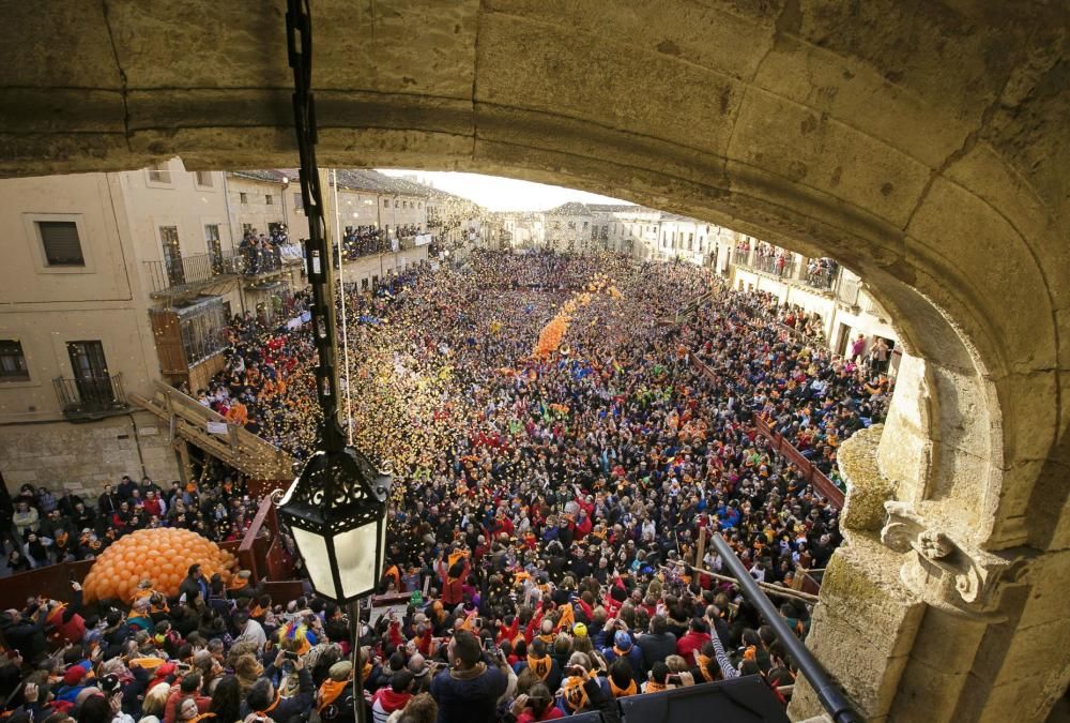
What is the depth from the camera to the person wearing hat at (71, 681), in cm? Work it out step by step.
Opposite edges: (80, 664), (65, 701)
Real size parallel to the image plane ≈ 34.6 cm
Size in the image = √((80 - 65)² + (701 - 664)²) = 40 px
Focal length ≈ 530 px
Depth = focal length · real size / size in the image = 530 · 34.6 / 40 = 458.4 cm
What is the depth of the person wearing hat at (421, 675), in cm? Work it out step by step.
Opposite edges: (415, 652), (425, 691)
Real size parallel to the image plane ≈ 33.6 cm
Size in the image = √((425 - 415)² + (691 - 652)²) = 40 px
Depth = focal length · real size / size in the image = 530 · 33.6 / 40 = 445.2 cm
